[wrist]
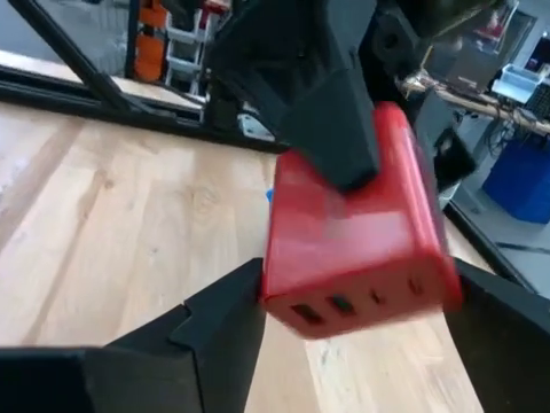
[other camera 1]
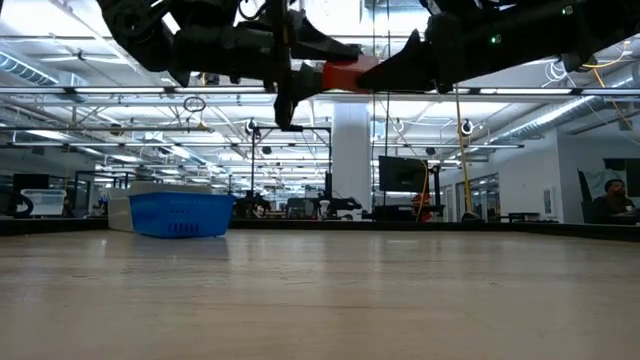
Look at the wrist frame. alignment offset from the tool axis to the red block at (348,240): 0.1 inches to the left; 0.7 inches up
